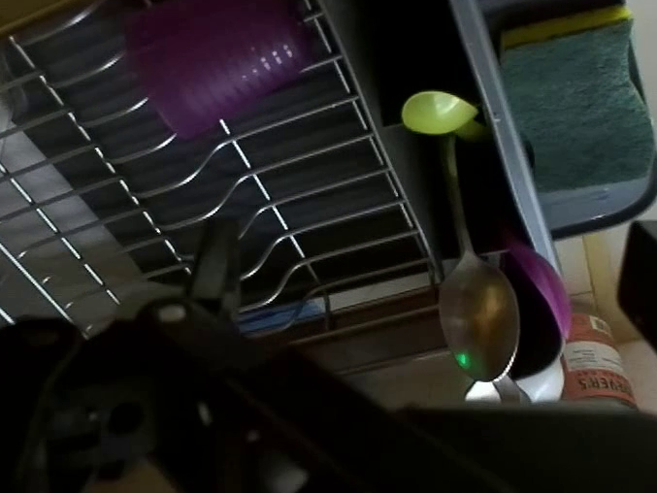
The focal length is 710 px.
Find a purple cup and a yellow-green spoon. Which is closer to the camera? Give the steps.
Purple cup: at (220, 38), depth ≈ 36.3 cm
Yellow-green spoon: at (436, 114), depth ≈ 32.5 cm
Depths: 32.5 < 36.3
Closer: yellow-green spoon
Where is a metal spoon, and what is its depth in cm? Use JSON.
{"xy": [478, 312], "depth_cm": 37.3}
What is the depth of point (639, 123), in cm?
42.2
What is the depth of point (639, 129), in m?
0.424
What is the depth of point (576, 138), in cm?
43.2
